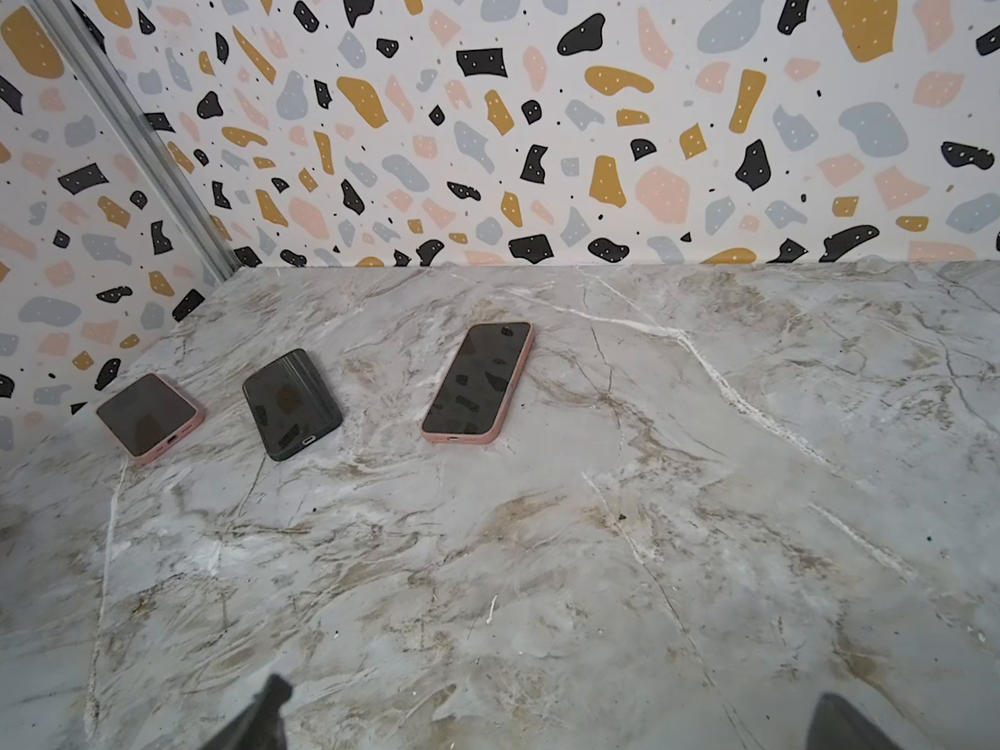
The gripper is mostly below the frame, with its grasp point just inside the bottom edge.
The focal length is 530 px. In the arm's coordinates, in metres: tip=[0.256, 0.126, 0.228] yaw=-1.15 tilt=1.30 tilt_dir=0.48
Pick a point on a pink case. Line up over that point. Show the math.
Pink case: pixel (478, 381)
Going straight down, the gripper lands: below the image
Offset right in the image ~ -0.105 m
Offset up in the image ~ 0.357 m
Image right, in the arm's axes = (cos(yaw), sin(yaw)) = (cos(-1.15), sin(-1.15)) = (0.408, -0.913)
Image up, in the arm's axes = (-sin(yaw), cos(yaw)) = (0.913, 0.408)
Move = offset right * image right + offset up * image up = -0.105 * (0.408, -0.913) + 0.357 * (0.913, 0.408) = (0.283, 0.242) m
Target = tip + move = (0.256, 0.126) + (0.283, 0.242) = (0.539, 0.368) m
Length of the move = sqrt(0.283**2 + 0.242**2) = 0.372 m
Lined up to begin with (within 0.02 m)? 0.372 >= 0.02, so no
